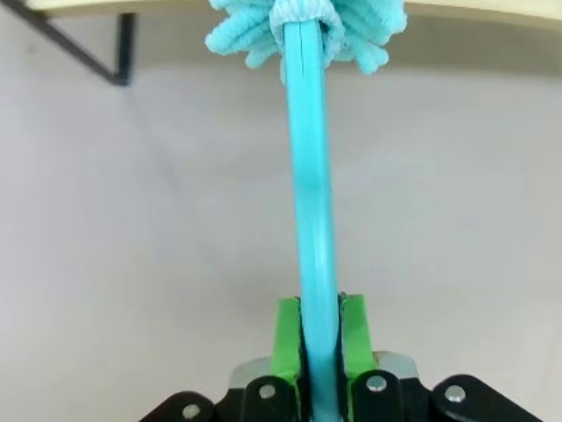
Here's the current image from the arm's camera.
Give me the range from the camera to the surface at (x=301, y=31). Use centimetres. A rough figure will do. Roughly 13 centimeters from the viewpoint.
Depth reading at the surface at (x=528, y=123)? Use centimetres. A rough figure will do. Approximately 36 centimeters.
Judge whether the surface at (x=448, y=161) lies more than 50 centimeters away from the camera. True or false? False
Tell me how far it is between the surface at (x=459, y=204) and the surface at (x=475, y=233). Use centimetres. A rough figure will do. About 3 centimeters, straight-line.
